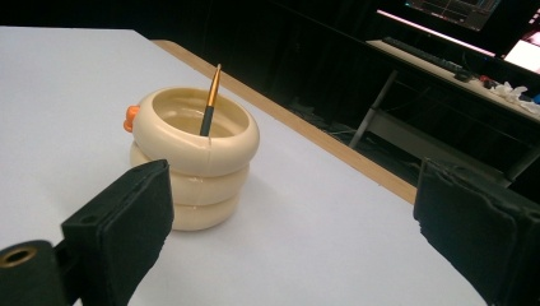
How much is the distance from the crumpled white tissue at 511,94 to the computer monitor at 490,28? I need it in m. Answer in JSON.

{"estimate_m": 0.405}

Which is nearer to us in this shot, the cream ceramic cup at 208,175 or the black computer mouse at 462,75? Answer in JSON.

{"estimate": "cream ceramic cup"}

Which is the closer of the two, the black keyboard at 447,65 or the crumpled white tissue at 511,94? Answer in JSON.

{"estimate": "crumpled white tissue"}

